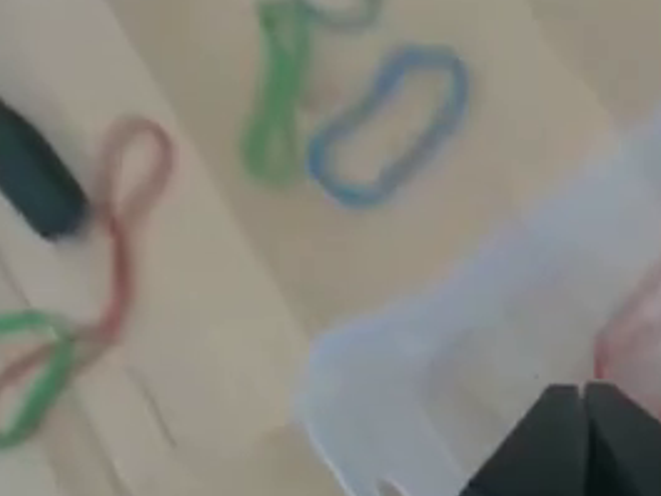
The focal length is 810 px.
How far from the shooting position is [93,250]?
353mm

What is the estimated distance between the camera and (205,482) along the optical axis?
0.321 metres

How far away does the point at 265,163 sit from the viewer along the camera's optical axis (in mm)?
332

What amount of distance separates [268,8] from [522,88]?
11.1cm

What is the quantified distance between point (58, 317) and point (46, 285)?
0.049 ft

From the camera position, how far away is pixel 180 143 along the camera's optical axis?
1.138 ft

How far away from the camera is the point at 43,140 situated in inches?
14.37

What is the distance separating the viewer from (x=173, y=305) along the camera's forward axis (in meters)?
0.337

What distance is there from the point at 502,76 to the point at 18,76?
0.684 ft

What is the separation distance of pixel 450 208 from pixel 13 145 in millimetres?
179

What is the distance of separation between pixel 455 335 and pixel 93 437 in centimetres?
15.2

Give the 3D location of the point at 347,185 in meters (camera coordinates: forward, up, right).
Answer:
(0.319, 0.024, 0.008)

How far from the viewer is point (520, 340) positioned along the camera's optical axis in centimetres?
28.6

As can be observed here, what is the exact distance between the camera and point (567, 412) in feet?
0.299

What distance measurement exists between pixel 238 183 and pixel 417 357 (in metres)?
0.101

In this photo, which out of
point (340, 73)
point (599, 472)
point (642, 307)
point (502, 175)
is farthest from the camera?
point (340, 73)

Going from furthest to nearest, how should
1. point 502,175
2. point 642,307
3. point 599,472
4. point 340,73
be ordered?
point 340,73, point 502,175, point 642,307, point 599,472

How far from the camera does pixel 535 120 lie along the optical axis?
297 mm

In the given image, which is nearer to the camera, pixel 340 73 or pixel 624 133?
pixel 624 133

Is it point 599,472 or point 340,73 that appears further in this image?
point 340,73

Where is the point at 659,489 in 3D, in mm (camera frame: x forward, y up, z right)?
(69, -22, 30)

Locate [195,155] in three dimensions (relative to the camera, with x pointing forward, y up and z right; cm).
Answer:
(34.4, 3.7, -5.2)

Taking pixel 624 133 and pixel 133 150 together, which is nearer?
pixel 624 133
